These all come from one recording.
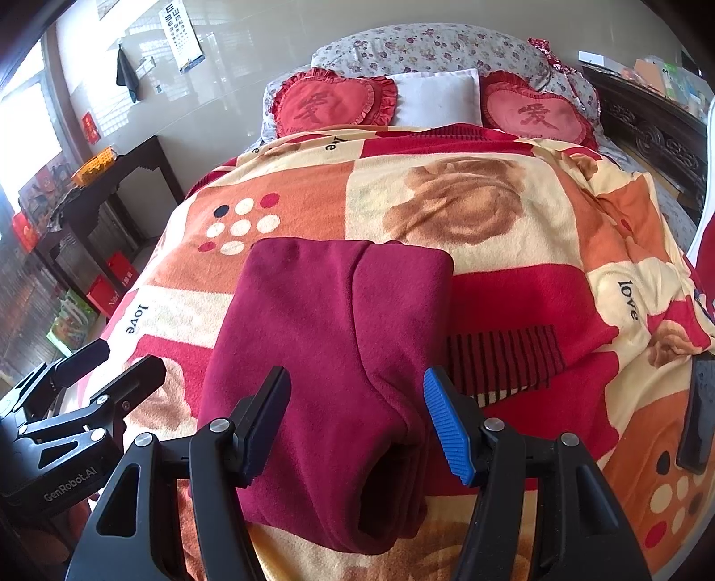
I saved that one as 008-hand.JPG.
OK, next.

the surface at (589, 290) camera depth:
0.230 metres.
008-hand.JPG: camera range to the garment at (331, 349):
0.180 metres.
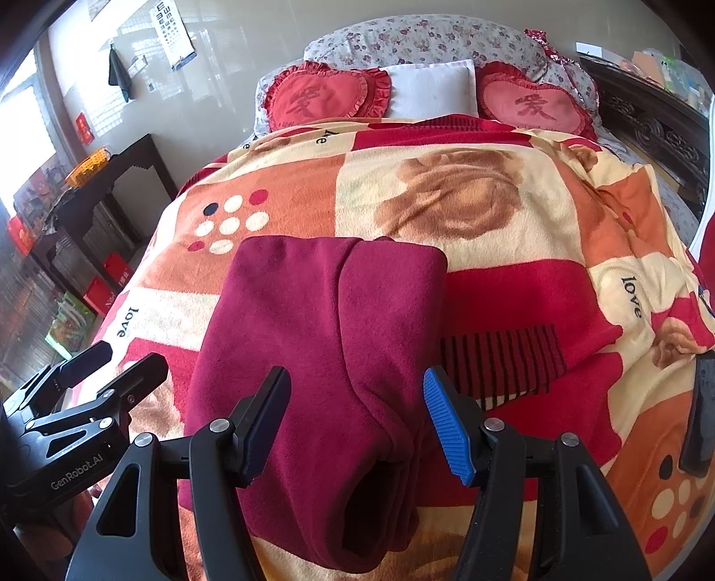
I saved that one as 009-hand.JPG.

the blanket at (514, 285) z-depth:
0.225 metres.
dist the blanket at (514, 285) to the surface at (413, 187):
0.160 metres.
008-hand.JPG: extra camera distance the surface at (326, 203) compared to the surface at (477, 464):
0.293 metres.
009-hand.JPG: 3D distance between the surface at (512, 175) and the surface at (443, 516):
0.361 metres.
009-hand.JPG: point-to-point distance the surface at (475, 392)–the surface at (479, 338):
0.046 metres.
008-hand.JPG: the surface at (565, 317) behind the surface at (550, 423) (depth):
0.051 metres.
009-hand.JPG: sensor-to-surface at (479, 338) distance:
0.208 metres.
